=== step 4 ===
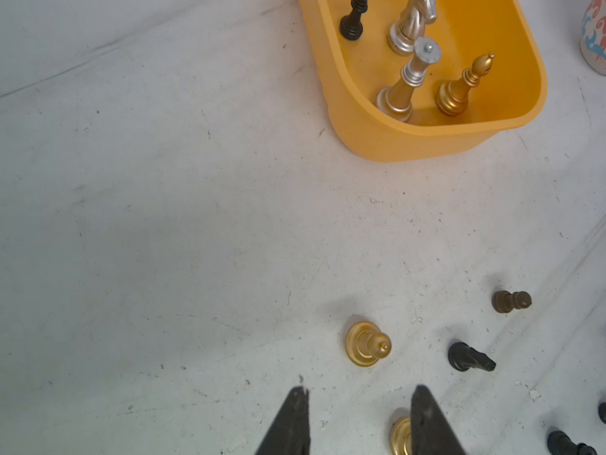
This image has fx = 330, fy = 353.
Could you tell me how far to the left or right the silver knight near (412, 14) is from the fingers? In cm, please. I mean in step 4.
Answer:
Right: 4.8 centimetres.
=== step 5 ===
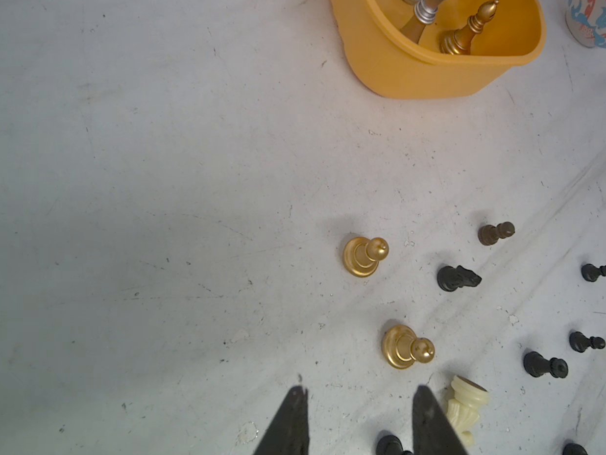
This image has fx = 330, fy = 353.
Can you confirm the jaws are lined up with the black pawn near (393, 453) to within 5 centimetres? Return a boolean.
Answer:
False
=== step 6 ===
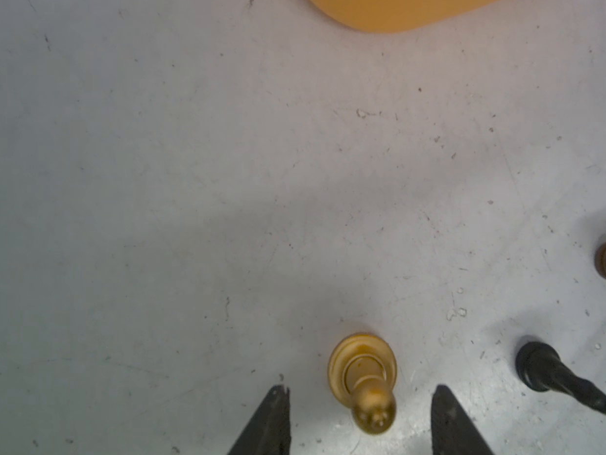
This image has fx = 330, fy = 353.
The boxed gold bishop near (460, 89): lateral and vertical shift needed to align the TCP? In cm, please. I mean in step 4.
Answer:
Right: 8.6 centimetres, up: 5.1 centimetres.
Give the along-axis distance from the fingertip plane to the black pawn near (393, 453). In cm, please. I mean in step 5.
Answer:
About 5.0 centimetres.
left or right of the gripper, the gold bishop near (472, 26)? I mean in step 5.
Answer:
Right.
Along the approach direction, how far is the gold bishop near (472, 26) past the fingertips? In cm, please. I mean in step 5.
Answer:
About 24.8 centimetres.
